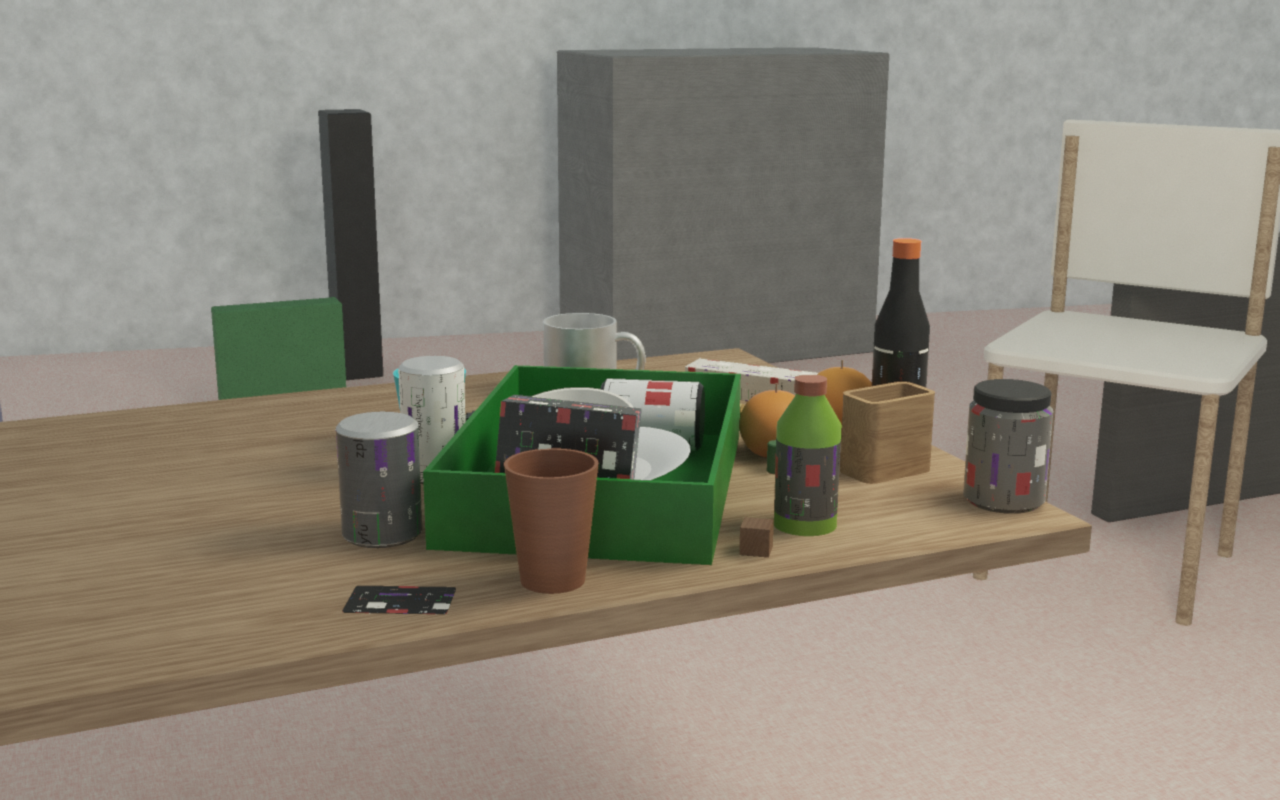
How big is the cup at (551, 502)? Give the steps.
Actual size ≈ 12.5 cm
Edge pixels: (551, 449), (551, 593)
Apparent size = 593 − 449 = 144 px
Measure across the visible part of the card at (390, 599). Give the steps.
Actual size ≈ 8.6 cm
Edge pixels: (348, 599), (451, 600)
Apparent size = √((451 − 348)² + (600 − 599)²) = 103 px
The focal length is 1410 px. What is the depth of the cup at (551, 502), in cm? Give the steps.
Depth = focal length × actual size / apparent size = 1410 × 12.5 / 144 = 122.4 cm
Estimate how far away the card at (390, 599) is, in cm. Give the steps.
Depth = focal length × actual size / apparent size = 1410 × 8.6 / 103 = 117.7 cm
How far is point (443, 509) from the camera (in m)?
1.270
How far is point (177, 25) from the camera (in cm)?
424.3
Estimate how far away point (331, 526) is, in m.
1.338
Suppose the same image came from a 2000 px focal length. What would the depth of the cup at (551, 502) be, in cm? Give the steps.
Depth = focal length × actual size / apparent size = 2000 × 12.5 / 144 = 173.6 cm
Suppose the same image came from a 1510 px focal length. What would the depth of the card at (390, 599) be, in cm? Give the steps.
Depth = focal length × actual size / apparent size = 1510 × 8.6 / 103 = 126.1 cm
